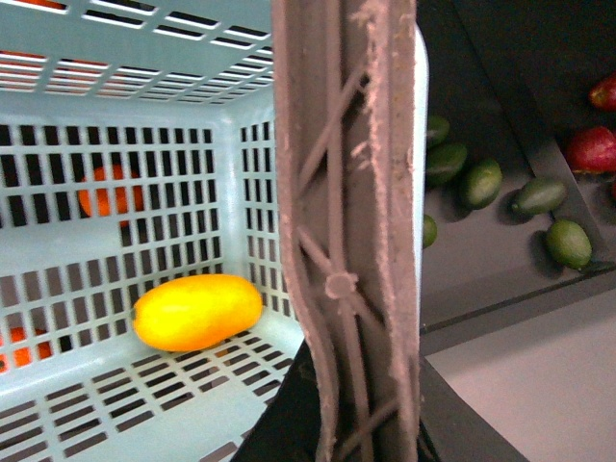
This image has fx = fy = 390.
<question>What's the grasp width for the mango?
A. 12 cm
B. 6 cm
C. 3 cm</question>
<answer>B.</answer>
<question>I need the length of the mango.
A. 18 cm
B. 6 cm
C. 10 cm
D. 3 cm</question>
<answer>C.</answer>
